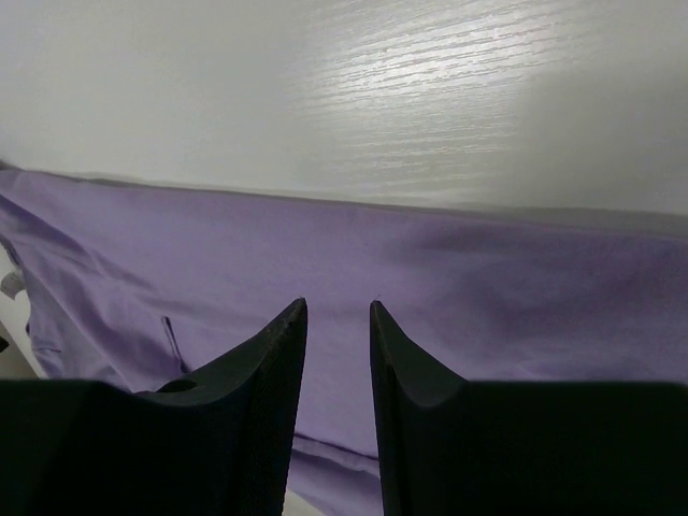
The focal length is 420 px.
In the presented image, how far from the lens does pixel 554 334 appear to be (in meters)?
0.16

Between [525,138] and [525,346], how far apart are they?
0.08 meters

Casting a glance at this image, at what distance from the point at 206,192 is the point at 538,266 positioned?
16.6 cm

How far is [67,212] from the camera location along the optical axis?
31.5 centimetres

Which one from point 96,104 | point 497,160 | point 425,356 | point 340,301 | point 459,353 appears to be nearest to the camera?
point 425,356

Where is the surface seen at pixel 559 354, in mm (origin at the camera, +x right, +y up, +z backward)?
(80, -39, -163)

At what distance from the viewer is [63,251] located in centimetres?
32.7

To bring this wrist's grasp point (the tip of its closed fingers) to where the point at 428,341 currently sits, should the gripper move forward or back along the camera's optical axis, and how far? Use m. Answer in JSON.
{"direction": "forward", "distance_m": 0.042}

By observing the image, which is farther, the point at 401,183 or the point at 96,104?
the point at 96,104

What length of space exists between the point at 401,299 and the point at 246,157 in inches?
3.90

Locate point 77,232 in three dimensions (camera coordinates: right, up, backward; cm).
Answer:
(-20.8, 1.7, -31.6)

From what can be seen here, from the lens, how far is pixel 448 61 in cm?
13.7

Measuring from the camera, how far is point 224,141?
0.669 ft

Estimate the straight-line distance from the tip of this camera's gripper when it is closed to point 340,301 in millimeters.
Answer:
59

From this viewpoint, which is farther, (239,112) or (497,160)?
(239,112)

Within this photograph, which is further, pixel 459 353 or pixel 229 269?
pixel 229 269

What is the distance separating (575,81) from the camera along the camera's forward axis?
0.12 m

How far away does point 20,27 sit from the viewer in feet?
0.81

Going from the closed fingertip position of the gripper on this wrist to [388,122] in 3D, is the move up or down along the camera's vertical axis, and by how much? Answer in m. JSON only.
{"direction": "up", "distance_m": 0.069}

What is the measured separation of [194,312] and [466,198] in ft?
0.68

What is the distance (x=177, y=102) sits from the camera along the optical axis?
0.21 m

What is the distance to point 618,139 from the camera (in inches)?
4.84

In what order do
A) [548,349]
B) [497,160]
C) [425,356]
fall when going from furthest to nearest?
[548,349] > [497,160] > [425,356]

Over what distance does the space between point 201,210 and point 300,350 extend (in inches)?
5.26

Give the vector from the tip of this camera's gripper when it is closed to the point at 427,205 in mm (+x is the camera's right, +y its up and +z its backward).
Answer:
(34, 38, -15)

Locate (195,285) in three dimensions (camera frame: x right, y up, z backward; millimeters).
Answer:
(-101, -19, -268)
